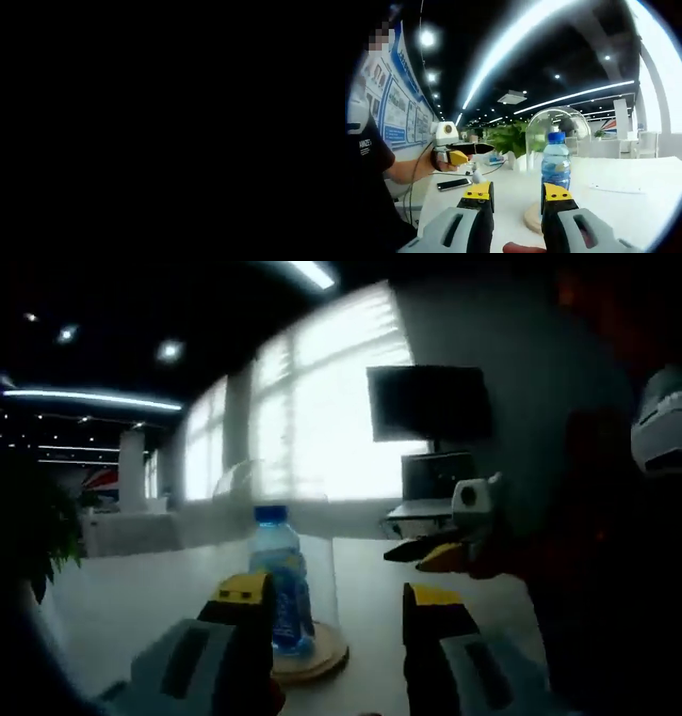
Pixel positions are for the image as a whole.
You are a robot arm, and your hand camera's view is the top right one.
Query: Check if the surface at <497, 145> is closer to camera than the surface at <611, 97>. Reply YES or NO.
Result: YES
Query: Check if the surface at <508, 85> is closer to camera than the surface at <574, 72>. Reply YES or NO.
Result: NO
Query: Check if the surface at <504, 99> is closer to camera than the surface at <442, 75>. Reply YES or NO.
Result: NO
